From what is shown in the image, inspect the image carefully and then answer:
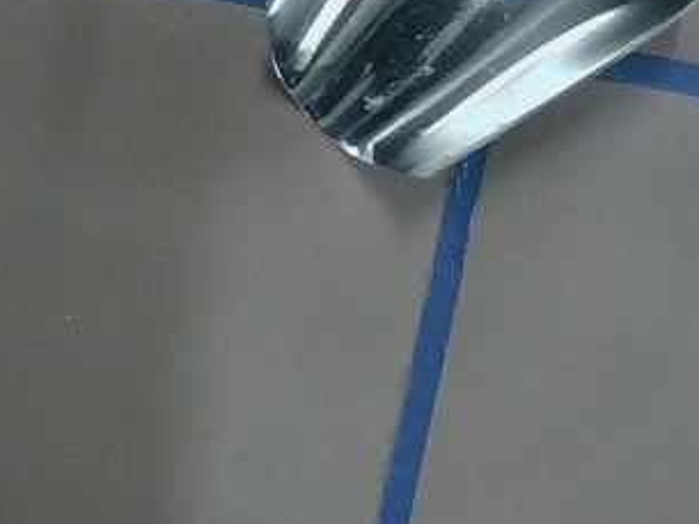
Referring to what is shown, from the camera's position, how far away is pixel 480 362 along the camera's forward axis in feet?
1.108

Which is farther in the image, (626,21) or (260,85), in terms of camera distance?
(260,85)

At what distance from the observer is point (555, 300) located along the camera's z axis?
0.336m

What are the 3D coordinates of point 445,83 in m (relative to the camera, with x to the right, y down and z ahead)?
(0.028, -0.052, 0.305)

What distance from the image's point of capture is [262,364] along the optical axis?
13.21 inches

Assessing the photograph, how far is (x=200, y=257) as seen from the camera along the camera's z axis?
330mm

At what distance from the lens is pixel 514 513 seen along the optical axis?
13.59 inches

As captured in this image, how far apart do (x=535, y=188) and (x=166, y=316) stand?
0.399ft

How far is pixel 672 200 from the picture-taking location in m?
0.332

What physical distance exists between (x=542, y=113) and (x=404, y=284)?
0.068 metres

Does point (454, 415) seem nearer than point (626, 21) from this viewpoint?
No

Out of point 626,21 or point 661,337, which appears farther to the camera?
point 661,337

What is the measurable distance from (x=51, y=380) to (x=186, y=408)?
0.043 metres

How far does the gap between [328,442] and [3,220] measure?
0.123 meters

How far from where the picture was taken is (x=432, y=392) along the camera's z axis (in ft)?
1.111

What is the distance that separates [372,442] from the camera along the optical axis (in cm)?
34.0

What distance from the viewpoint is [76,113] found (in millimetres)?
323

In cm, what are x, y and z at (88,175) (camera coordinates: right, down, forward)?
(-8.1, -2.7, 32.6)

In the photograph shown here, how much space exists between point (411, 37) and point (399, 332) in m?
0.092

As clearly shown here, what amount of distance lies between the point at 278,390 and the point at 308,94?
0.093 meters

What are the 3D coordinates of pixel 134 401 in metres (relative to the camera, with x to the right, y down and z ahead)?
(-0.067, 0.043, 0.336)
